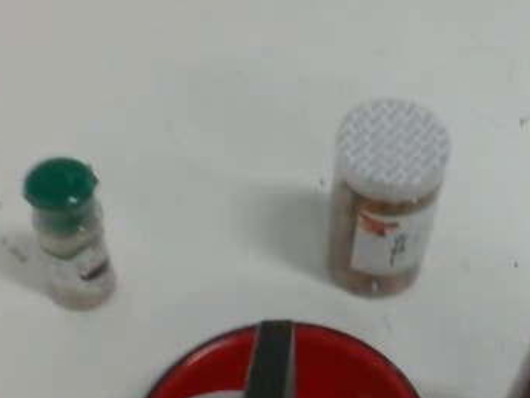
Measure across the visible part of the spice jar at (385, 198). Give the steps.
Real span ≈ 5.9 cm
Opposite edges: (333, 194), (435, 202)
Span in the image = sqrt((435 - 333)^2 + (202 - 194)^2) = 102 px
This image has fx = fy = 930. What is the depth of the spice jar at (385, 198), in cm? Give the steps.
Distance from the camera = focal length * real span / span in the image = 930 * 5.9 / 102 = 53.8 cm
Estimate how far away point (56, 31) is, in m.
0.71
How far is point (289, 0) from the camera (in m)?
0.75
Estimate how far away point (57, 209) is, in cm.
49.1
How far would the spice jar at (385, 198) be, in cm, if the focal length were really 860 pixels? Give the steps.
Distance from the camera = focal length * real span / span in the image = 860 * 5.9 / 102 = 49.7 cm
